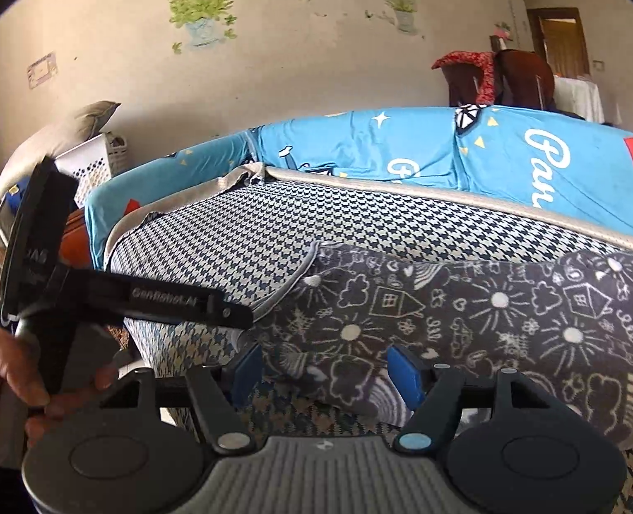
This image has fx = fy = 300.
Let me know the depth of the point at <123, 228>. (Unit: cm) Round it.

about 73 cm

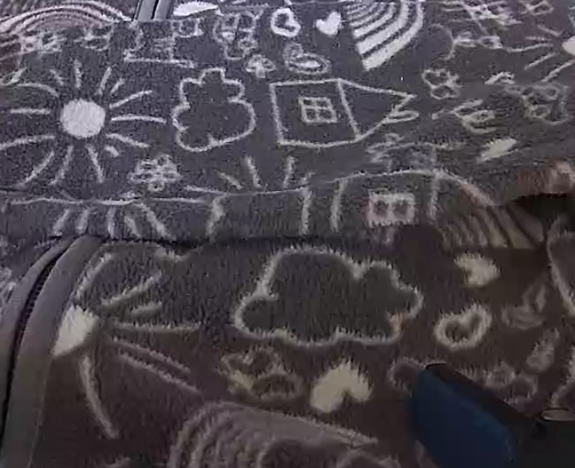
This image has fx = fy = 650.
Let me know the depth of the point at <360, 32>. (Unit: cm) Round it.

about 24 cm

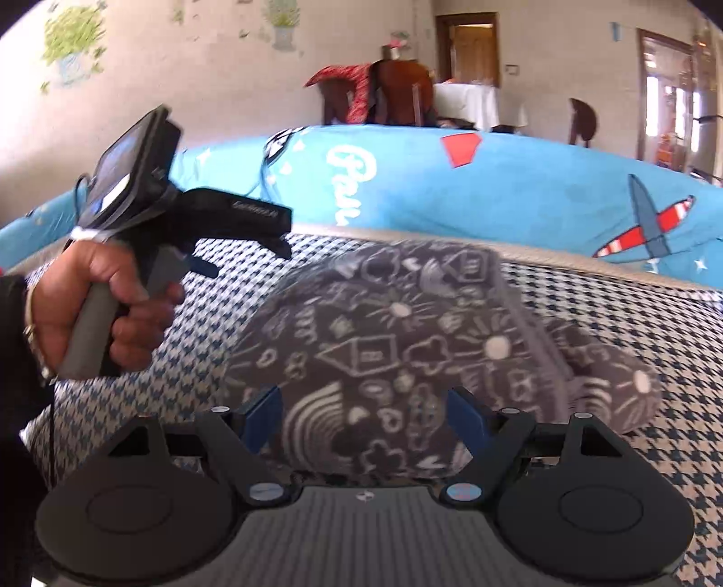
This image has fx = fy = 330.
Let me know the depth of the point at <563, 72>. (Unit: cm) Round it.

about 253 cm

